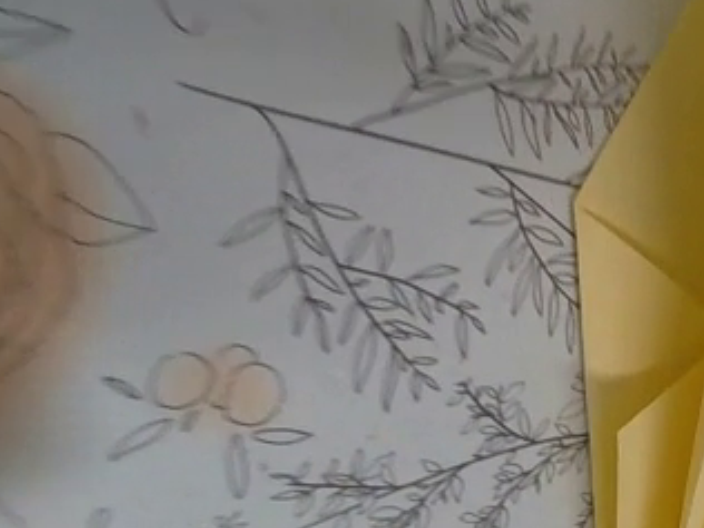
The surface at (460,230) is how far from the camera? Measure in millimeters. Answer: 135 millimeters
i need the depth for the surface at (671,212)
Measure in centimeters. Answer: 14.6 centimeters
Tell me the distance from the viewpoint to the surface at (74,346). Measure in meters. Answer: 0.113 meters
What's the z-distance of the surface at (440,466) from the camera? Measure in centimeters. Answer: 14.6 centimeters
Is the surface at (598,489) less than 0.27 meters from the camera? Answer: Yes
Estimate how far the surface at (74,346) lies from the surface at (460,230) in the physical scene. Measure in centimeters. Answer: 5.7 centimeters
